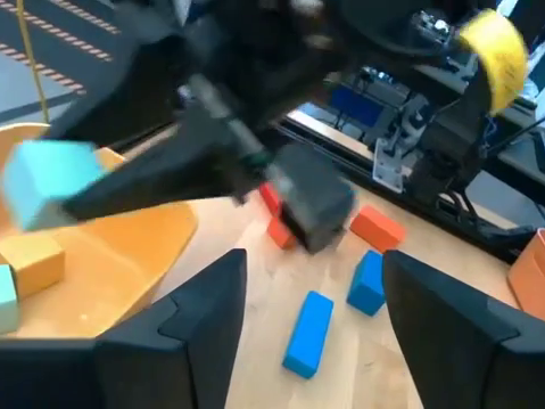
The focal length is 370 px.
Of the gripper's left or right sides in the wrist camera view, which one has the light blue cube @ (54, 168)?
(a) left (b) right
(a) left
For the orange tray @ (124, 248) to come early in a sideways sweep across the picture, which side should the sweep start on, left or right?
(a) right (b) left
(b) left
